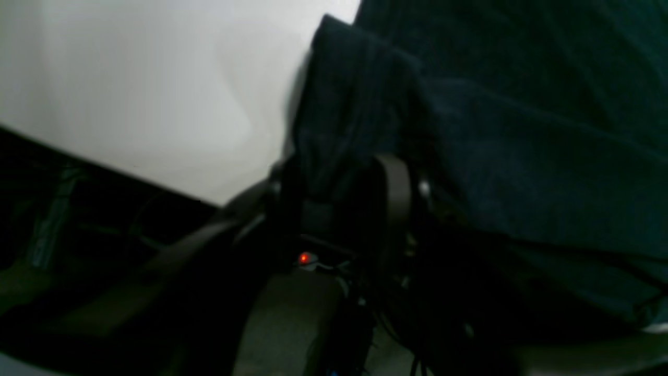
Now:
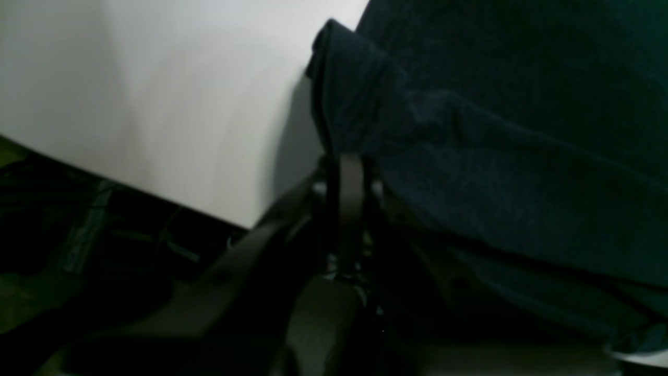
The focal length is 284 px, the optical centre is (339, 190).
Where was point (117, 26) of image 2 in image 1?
out of view
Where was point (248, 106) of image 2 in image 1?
[178, 50]
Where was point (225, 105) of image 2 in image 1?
[150, 47]
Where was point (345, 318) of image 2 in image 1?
[327, 309]
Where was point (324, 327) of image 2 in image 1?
[306, 319]
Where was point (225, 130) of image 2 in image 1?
[149, 77]
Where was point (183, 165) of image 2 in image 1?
[97, 119]
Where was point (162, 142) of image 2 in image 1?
[69, 90]
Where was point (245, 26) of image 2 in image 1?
out of view
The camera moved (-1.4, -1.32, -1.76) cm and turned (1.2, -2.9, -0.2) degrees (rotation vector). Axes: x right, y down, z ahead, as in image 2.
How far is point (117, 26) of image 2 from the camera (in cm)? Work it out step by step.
Same point in image 1: out of view, so can't triangulate
Depth by eye ≈ 12.2 cm
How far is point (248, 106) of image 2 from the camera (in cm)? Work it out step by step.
Same point in image 1: (178, 50)
Lens distortion: small
With the camera's turn undone = (178, 50) rotated by (-1.2, 2.9, 0.2) degrees = (198, 60)
Shift in x = 198 - 248 = -50 px
Pixels from centre = 198 - 339 = -141 px
Depth = (focal length * move right - pixels from centre * move ahead) / shift = (284 * (-1.4) - (-141) * (-1.76)) / (-50) = (-397.6 - 248.16) / (-50) = -645.76 / (-50) = 12.9 cm
